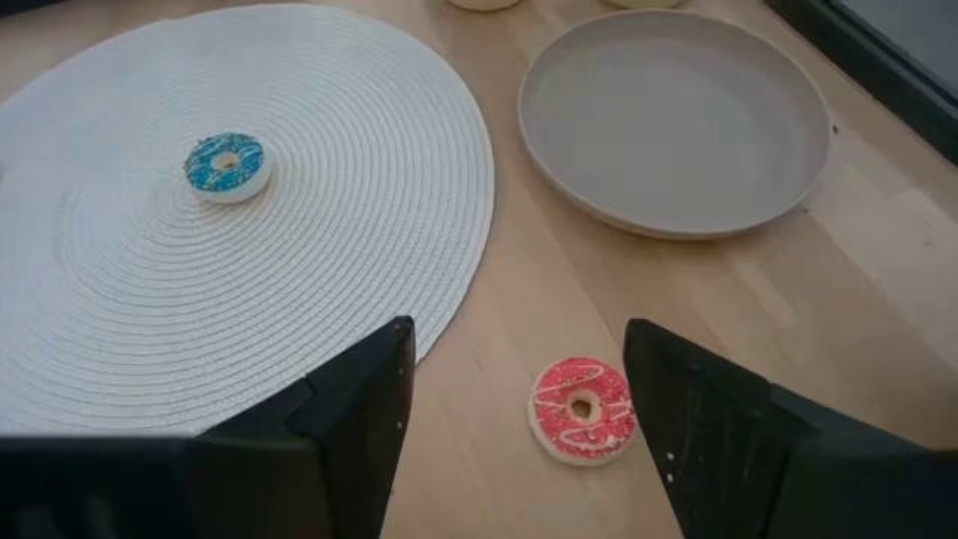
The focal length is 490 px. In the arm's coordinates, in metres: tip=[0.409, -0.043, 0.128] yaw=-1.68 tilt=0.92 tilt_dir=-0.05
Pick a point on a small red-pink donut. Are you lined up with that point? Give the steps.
Small red-pink donut: pixel (584, 440)
Spot straight below the gripper: (522, 462)
Offset right in the image ≈ 0.028 m
Offset up in the image ≈ 0.005 m
Image right, in the arm's axes = (cos(yaw), sin(yaw)) = (cos(-1.68), sin(-1.68)) = (-0.109, -0.994)
Image up, in the arm's axes = (-sin(yaw), cos(yaw)) = (0.994, -0.109)
Move = offset right × image right + offset up × image up = 0.028 × (-0.109, -0.994) + 0.005 × (0.994, -0.109) = (0.002, -0.028) m
Goal = tip + move = (0.409, -0.043) + (0.002, -0.028) = (0.411, -0.071) m
Length of the move = √(0.002² + (-0.028)²) = 0.028 m
Lined up (within 0.02 m)? 0.028 ≥ 0.02, so no
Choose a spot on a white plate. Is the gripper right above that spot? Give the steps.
White plate: pixel (677, 126)
Spot straight below the gripper: (522, 462)
Offset right in the image ≈ 0.109 m
Offset up in the image ≈ 0.201 m
Image right, in the arm's axes = (cos(yaw), sin(yaw)) = (cos(-1.68), sin(-1.68)) = (-0.109, -0.994)
Image up, in the arm's axes = (-sin(yaw), cos(yaw)) = (0.994, -0.109)
Move = offset right × image right + offset up × image up = 0.109 × (-0.109, -0.994) + 0.201 × (0.994, -0.109) = (0.188, -0.130) m
Goal = tip + move = (0.409, -0.043) + (0.188, -0.130) = (0.597, -0.173) m
Length of the move = √(0.188² + (-0.130)²) = 0.229 m
Lined up (within 0.02 m)? 0.229 ≥ 0.02, so no
